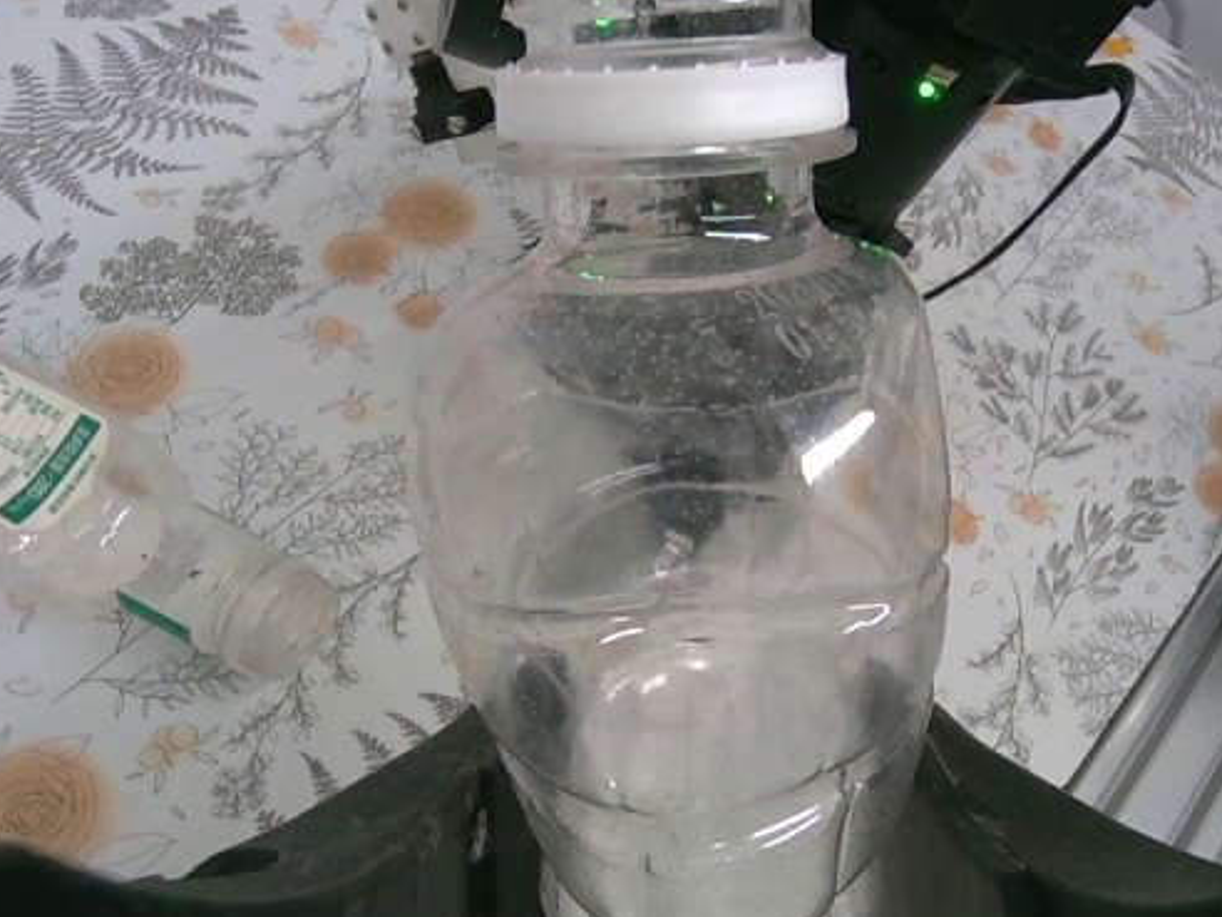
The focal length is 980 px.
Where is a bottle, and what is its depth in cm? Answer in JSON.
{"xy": [45, 493], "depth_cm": 29.7}
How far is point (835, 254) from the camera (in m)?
0.09
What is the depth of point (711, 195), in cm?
8.7
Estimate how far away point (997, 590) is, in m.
0.41
